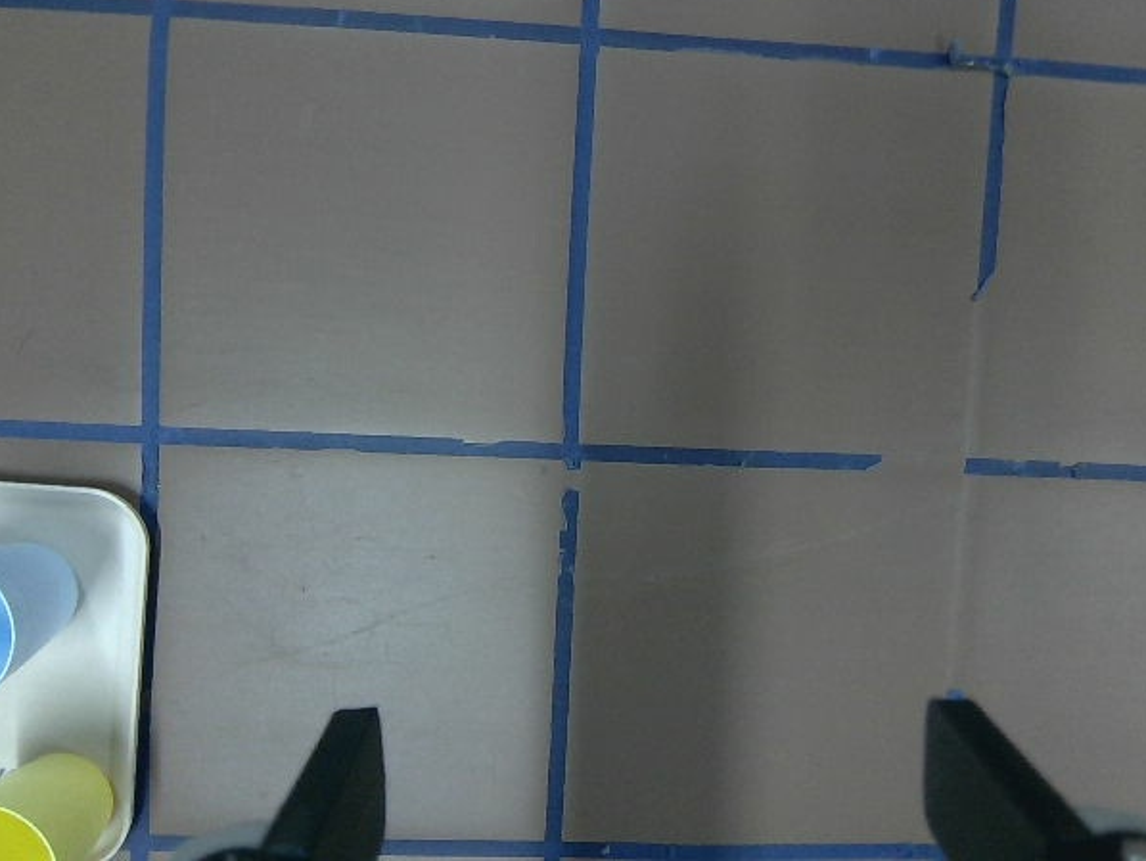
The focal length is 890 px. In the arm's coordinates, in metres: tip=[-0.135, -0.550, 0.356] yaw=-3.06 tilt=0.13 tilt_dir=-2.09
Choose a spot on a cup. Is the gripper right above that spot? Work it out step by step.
Cup: pixel (20, 587)
Spot straight below the gripper: (563, 498)
Gap right in the image ≈ -0.276 m
Gap up in the image ≈ -0.029 m
Image right, in the arm's axes = (cos(yaw), sin(yaw)) = (cos(-3.06), sin(-3.06)) = (-0.997, -0.082)
Image up, in the arm's axes = (-sin(yaw), cos(yaw)) = (0.082, -0.997)
Move = gap right × image right + gap up × image up = -0.276 × (-0.997, -0.082) + (-0.029) × (0.082, -0.997) = (0.273, 0.052) m
Goal = tip + move = (-0.135, -0.550) + (0.273, 0.052) = (0.138, -0.498) m
Distance to move = √(0.273² + 0.052²) = 0.278 m
Lined up (within 0.02 m)? 0.278 ≥ 0.02, so no
